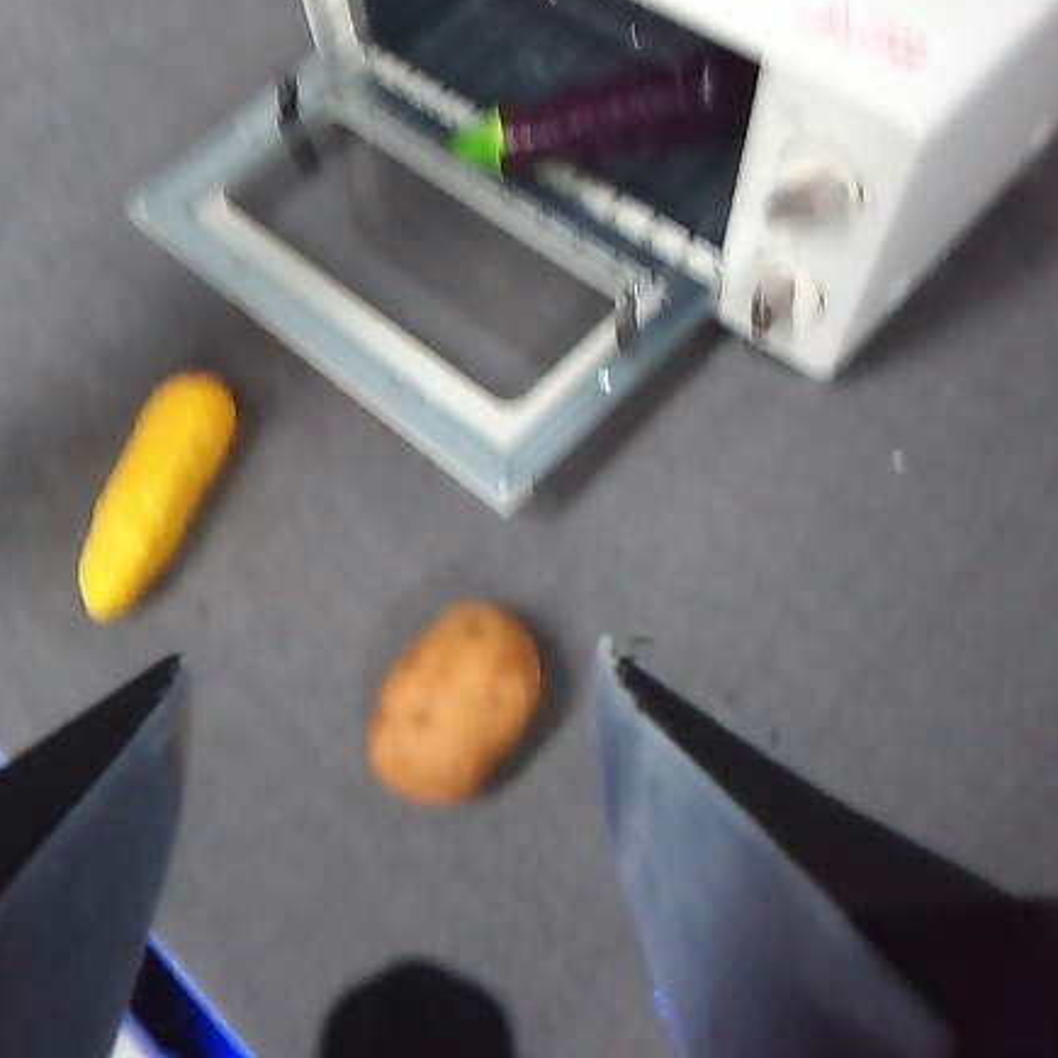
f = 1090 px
**Question:** Is the breadth of the potato at x=460, y=694 smaller than 0.14 meters? (Y/N)
**Answer:** Y

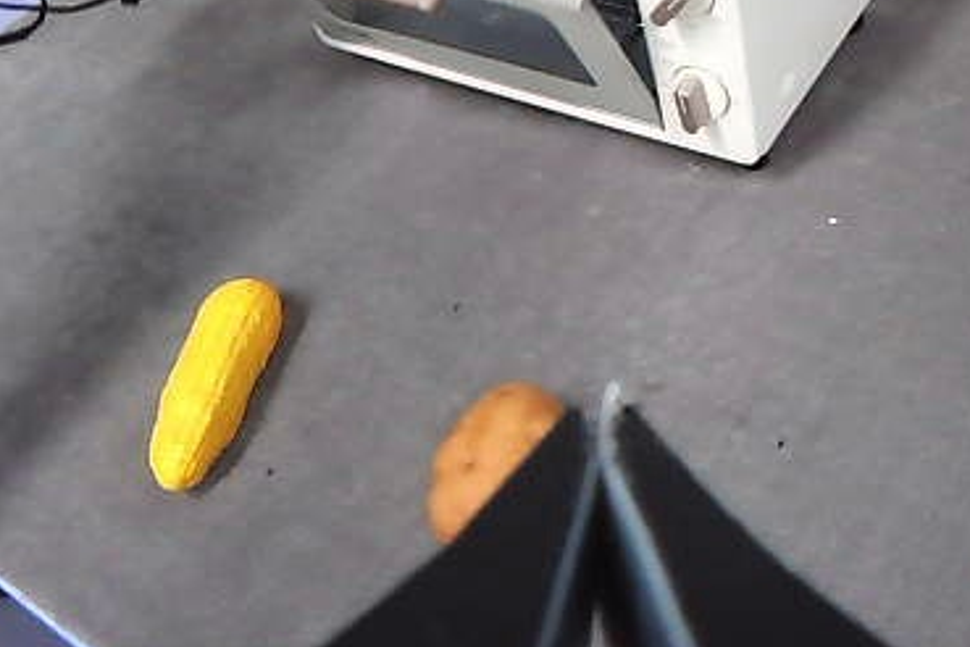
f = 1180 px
**Question:** Is the breadth of the corn at x=235, y=327 smaller than 0.06 meters? (Y/N)
**Answer:** Y

